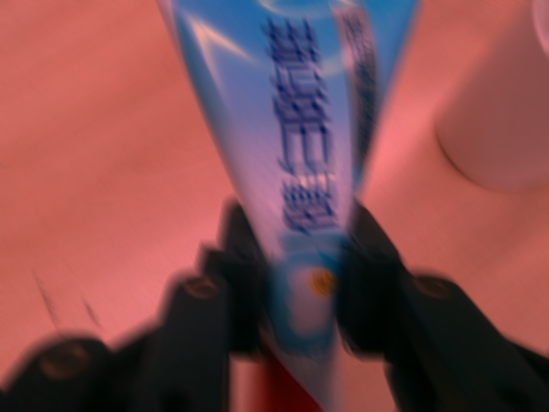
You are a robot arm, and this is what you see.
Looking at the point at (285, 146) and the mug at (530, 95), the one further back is the mug at (530, 95).
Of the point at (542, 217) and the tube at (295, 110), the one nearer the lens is the tube at (295, 110).
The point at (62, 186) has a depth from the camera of 229 millimeters.
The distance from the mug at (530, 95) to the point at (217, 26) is 138 millimeters.
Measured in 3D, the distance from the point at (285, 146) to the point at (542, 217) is 213 millimeters.
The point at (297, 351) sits 87 millimeters from the camera.
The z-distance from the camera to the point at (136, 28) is 257 millimeters.
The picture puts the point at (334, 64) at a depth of 74 millimeters.
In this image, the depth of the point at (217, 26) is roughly 71 millimeters.
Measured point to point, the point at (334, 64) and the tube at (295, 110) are 12 millimeters apart.
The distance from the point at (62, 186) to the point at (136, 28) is 122 millimeters.
